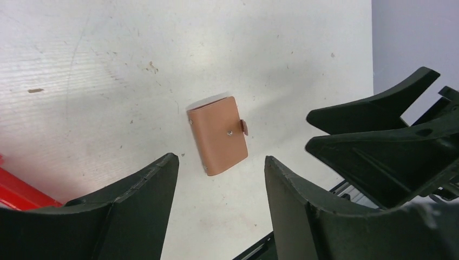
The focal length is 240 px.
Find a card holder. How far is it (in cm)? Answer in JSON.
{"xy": [218, 127], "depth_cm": 35.4}
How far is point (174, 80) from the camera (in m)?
0.323
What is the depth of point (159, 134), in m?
0.322
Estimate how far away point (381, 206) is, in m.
0.180
